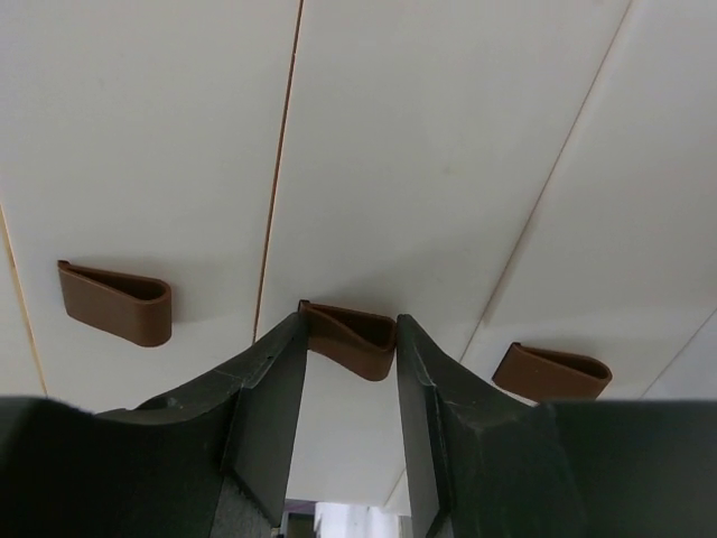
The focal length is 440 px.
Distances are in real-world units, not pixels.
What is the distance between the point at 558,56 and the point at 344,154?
6.0 centimetres

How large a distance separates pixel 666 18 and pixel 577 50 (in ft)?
0.069

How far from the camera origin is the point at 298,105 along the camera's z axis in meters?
0.114

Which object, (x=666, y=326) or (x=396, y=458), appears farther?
(x=396, y=458)

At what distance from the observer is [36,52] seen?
0.347 ft

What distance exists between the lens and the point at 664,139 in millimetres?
120

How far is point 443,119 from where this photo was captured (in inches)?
4.60

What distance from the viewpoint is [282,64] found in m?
0.109

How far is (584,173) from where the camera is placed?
12.5 cm

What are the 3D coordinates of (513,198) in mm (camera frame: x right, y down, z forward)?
(43, -20, 129)

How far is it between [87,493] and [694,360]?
18.2 cm

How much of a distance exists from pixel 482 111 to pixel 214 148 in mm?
73

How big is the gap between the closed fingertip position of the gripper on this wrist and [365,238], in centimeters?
3.1

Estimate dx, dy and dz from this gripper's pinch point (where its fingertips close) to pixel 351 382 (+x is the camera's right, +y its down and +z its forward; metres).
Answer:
(-0.001, 0.026, 0.022)

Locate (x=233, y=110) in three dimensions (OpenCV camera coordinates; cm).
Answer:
(-3.5, -4.1, 11.4)

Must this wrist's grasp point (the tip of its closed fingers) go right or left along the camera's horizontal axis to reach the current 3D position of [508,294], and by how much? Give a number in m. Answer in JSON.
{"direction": "right", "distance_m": 0.052}

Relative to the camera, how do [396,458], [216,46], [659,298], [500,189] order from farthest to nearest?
1. [396,458]
2. [659,298]
3. [500,189]
4. [216,46]

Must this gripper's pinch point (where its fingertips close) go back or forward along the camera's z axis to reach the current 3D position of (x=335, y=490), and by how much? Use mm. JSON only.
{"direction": "forward", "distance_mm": 67}

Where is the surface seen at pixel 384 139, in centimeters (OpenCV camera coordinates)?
(0.4, -3.4, 11.9)

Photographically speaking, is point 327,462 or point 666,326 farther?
point 327,462

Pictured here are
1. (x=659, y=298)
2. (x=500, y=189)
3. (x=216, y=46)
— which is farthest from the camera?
(x=659, y=298)

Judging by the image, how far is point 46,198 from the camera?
0.414 ft

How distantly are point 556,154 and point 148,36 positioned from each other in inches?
4.31

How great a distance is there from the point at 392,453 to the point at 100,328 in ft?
0.429

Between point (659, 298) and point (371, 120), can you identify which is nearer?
point (371, 120)

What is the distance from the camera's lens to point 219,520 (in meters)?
0.069

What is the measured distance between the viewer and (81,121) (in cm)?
11.4
